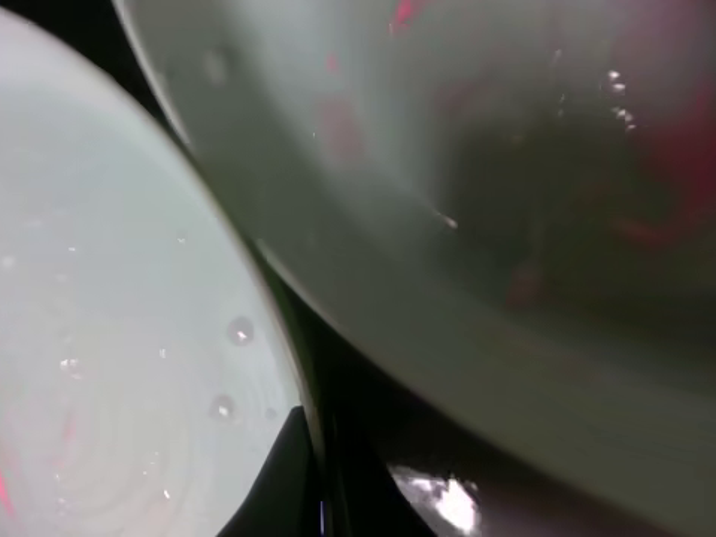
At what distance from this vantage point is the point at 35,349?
134mm

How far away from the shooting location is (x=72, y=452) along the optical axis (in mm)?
137

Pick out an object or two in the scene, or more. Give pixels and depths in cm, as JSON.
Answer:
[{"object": "plate", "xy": [15, 299], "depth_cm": 13.2}]

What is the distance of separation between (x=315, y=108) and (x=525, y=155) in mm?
36

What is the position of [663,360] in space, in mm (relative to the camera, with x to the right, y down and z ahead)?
(47, 14, 79)

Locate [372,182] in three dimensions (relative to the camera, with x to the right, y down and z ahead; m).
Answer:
(0.002, -0.015, 0.086)

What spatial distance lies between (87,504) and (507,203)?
0.145 metres

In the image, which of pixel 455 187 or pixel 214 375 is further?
pixel 214 375

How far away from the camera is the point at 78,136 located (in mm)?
114

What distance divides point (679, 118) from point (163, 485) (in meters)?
0.139

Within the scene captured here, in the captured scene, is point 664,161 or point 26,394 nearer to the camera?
point 664,161

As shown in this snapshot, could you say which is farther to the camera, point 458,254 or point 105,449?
point 105,449

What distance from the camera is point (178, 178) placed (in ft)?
0.349

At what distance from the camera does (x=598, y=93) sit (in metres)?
0.073

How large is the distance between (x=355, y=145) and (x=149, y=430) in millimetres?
96

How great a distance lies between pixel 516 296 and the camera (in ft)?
0.273

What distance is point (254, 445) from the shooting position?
0.115 meters

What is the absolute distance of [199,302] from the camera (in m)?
0.113
